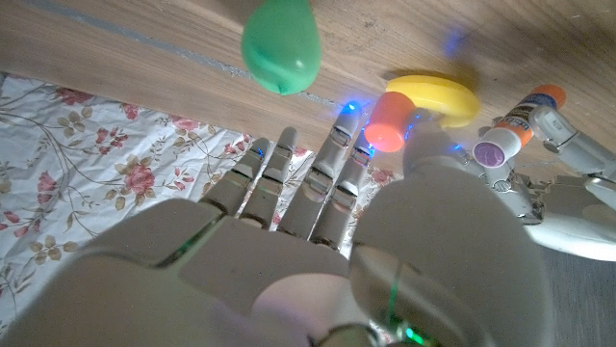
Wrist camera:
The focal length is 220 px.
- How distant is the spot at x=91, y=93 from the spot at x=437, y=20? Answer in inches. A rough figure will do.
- 24 in
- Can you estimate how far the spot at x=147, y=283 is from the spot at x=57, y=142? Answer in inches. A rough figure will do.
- 24 in
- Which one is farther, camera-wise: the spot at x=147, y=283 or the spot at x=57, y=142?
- the spot at x=57, y=142
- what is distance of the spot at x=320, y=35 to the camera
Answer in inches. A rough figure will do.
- 9 in
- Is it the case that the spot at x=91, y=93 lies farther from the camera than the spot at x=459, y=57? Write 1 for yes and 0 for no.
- 1
